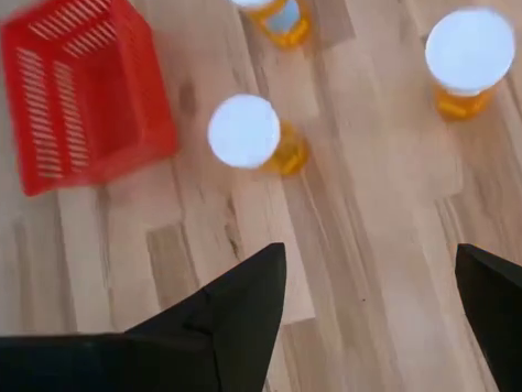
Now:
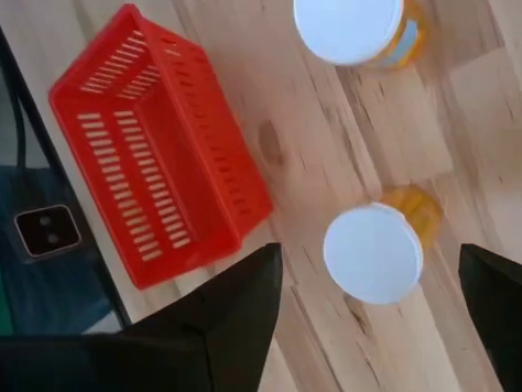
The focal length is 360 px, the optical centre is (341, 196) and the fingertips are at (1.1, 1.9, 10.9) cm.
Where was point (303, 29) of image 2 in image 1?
out of view
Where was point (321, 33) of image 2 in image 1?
out of view
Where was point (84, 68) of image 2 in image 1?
[41, 9]
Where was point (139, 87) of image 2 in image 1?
[84, 47]
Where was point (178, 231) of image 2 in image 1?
[81, 160]
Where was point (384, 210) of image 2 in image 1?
[257, 97]
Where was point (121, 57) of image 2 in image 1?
[78, 10]
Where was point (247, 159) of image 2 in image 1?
[165, 106]
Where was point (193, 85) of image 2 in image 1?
[135, 39]
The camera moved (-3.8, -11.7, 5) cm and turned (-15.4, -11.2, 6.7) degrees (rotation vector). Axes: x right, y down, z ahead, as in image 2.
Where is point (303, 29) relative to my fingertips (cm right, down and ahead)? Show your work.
Match in image 1: out of view, so can't triangulate
Depth by eye: about 14.6 cm
Right of the camera = (x - centre x) * depth / focal length = (303 - 341) * 14.6 / 360 = -1.5 cm
Down from the camera = (y - centre y) * depth / focal length = (29 - 196) * 14.6 / 360 = -6.8 cm
Offset = (right, down, depth) - fingertips = (-1.5, -6.8, 14.6) - (1.1, 1.9, 10.9) = (-2.6, -8.7, 3.7) cm
Would the fingertips close on that exact spot? no
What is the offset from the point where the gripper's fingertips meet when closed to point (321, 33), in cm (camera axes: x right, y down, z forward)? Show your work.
Match in image 1: out of view, so can't triangulate
Depth by eye: about 14.4 cm
Right of the camera = (x - centre x) * depth / focal length = (321 - 341) * 14.4 / 360 = -0.8 cm
Down from the camera = (y - centre y) * depth / focal length = (33 - 196) * 14.4 / 360 = -6.5 cm
Offset = (right, down, depth) - fingertips = (-0.8, -6.5, 14.4) - (1.1, 1.9, 10.9) = (-1.9, -8.4, 3.5) cm
Would the fingertips close on that exact spot? no
